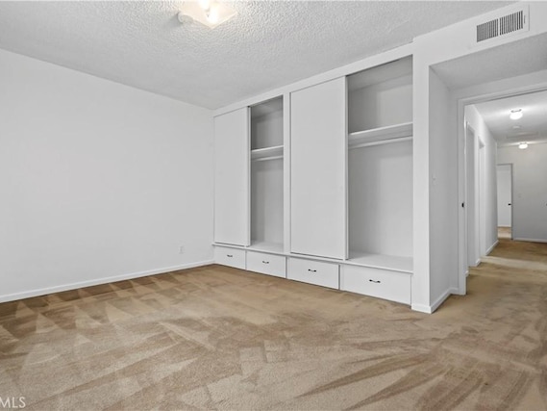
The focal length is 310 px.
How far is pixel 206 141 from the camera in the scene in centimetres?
516

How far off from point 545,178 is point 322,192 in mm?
7763

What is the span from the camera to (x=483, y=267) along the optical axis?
16.1 ft

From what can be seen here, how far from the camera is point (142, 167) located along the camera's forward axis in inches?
173

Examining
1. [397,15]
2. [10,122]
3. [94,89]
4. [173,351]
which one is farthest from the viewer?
[94,89]

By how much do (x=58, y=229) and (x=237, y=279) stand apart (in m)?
2.21

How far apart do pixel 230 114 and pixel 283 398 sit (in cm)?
422

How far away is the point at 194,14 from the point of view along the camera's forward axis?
253 cm

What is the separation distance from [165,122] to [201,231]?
5.82 ft

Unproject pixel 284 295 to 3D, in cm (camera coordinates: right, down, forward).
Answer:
(12, 100, 341)

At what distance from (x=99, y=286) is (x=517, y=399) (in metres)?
4.11

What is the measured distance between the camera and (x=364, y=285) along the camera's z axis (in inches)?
133

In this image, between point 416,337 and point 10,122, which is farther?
point 10,122

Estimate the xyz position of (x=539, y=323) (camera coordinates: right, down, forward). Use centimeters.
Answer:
(226, 100, 258)

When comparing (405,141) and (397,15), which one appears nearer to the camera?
(397,15)

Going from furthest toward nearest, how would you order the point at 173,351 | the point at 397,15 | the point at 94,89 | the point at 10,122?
the point at 94,89
the point at 10,122
the point at 397,15
the point at 173,351

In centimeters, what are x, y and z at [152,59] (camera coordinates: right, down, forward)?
(-134, -162, 344)

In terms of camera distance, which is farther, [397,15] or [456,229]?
[456,229]

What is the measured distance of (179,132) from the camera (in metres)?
4.81

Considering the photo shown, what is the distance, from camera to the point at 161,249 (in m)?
4.59

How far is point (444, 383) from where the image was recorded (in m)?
1.73

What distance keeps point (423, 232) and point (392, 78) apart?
79.8 inches

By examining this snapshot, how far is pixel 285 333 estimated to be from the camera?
242cm
